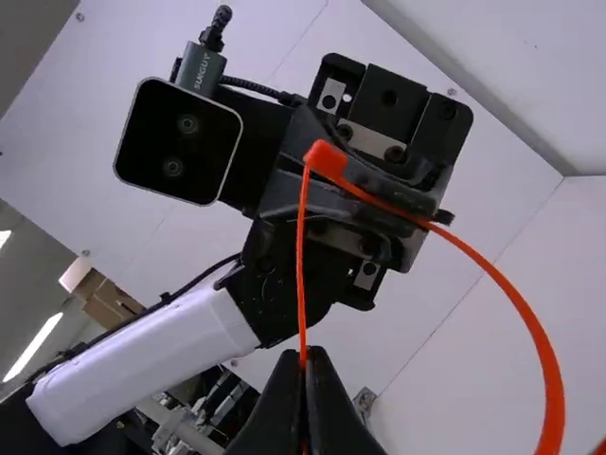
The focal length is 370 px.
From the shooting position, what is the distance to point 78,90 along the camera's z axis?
0.739m

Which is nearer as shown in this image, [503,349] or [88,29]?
[503,349]

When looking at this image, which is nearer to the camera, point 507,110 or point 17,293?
point 507,110

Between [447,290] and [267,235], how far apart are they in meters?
0.724

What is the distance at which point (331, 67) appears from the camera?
0.523 ft

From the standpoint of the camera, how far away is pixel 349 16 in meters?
0.728

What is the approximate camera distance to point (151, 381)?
265mm

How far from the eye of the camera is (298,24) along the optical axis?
0.729 meters

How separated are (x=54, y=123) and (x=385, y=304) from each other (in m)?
0.781

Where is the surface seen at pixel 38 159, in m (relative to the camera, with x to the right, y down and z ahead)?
(-0.548, -0.149, 0.757)

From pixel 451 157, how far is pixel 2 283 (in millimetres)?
3829

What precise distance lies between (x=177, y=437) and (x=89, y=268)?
84.13 inches

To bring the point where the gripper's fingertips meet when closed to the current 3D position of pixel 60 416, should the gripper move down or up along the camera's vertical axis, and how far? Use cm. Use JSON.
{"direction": "down", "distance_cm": 10.1}

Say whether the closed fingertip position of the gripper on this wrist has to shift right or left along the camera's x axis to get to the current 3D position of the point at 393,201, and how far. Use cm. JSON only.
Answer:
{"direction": "right", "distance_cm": 1.9}

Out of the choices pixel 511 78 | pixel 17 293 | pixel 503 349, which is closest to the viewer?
pixel 503 349

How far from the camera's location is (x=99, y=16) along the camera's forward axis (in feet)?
2.370

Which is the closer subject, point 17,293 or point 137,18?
point 137,18

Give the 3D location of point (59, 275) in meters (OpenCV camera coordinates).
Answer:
(-2.416, 0.428, 3.628)

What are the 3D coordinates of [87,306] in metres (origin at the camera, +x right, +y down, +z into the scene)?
(-1.625, 0.560, 2.764)

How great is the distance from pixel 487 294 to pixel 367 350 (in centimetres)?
27.1

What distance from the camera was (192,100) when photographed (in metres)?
0.143

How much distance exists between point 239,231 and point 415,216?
710 mm

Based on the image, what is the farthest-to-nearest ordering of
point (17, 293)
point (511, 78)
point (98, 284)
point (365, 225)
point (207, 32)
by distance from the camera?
point (17, 293) > point (98, 284) > point (511, 78) > point (207, 32) > point (365, 225)

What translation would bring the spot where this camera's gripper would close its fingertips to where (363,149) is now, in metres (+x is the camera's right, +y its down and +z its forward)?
(0.022, -0.066, 0.048)

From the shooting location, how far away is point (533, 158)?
76.7 cm

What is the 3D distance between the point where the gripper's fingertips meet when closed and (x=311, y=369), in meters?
0.018

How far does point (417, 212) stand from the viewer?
0.082 m
